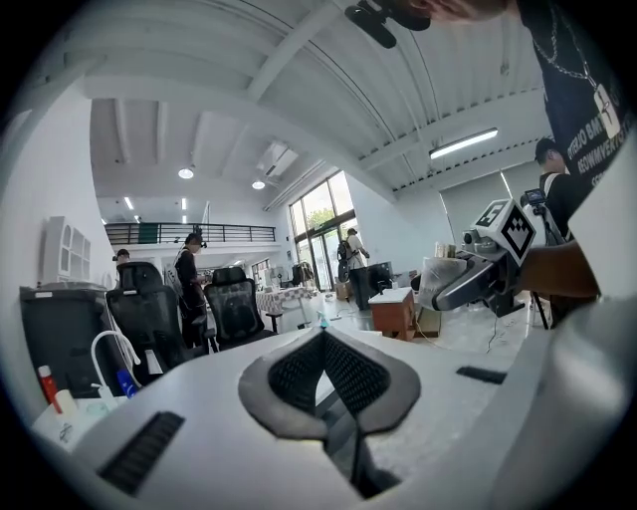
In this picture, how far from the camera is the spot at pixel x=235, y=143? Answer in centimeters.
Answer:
428.5 cm
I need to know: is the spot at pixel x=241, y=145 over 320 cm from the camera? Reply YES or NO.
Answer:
YES
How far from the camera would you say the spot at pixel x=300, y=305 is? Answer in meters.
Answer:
2.474 m
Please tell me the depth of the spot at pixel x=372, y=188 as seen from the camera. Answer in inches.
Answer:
117.0 in
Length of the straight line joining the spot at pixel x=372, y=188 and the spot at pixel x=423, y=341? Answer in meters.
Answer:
2.945 m
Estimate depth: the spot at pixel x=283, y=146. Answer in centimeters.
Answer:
459.0 cm
